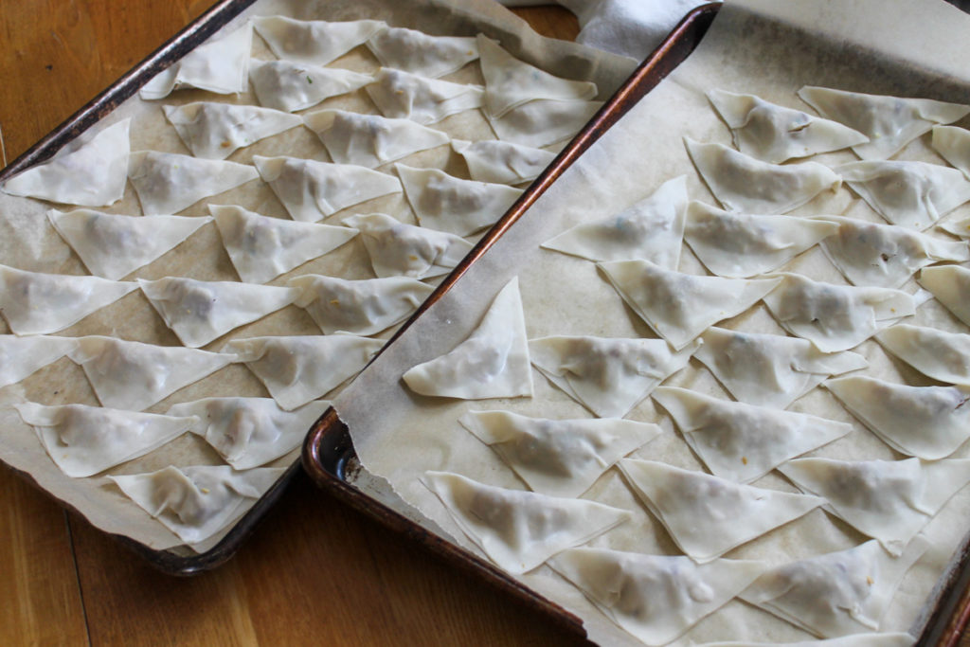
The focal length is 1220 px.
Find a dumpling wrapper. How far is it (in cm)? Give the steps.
Pixel: (520, 520)
Endpoints: (421, 479), (627, 520)
Size in pixels = √((627 - 421)² + (520 - 479)²) = 210 px
Actual size ≈ 11.3 cm
Distance = focal length · actual size / size in pixels = 1220 · 11.3 / 210 = 65.6 cm
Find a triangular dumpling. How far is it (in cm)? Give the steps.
Pixel: (559, 446)
Endpoints: (458, 421), (655, 437)
Size in pixels = √((655 - 458)² + (437 - 421)²) = 198 px
Actual size ≈ 11.1 cm
Distance = focal length · actual size / size in pixels = 1220 · 11.1 / 198 = 68.4 cm
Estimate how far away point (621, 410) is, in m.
0.70
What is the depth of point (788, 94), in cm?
85.4
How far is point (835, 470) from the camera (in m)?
0.67
